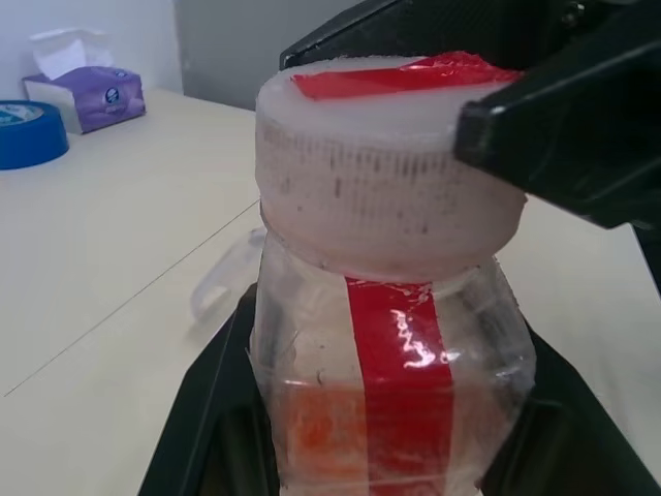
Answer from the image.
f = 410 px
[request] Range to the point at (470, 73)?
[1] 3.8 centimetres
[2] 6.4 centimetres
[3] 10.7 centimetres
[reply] [2] 6.4 centimetres
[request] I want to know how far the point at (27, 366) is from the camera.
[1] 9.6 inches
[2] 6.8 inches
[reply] [1] 9.6 inches
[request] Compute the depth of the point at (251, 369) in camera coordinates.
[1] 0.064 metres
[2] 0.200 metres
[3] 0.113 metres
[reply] [1] 0.064 metres
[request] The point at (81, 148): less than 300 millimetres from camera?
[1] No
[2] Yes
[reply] [1] No
